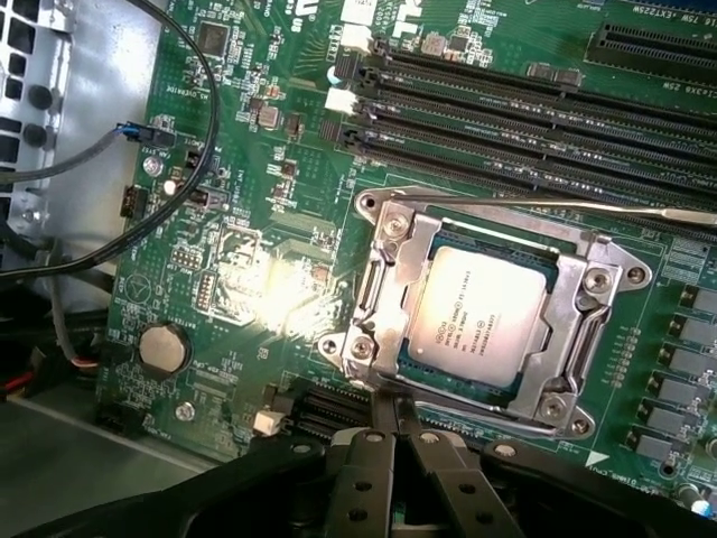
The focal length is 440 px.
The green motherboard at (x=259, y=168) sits 6.6 inches from the camera.
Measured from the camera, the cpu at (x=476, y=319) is 5.9 inches away.
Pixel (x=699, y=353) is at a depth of 5.5 inches.
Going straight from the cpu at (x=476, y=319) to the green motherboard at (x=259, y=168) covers 3.8 inches.
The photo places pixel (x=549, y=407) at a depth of 5.9 inches.
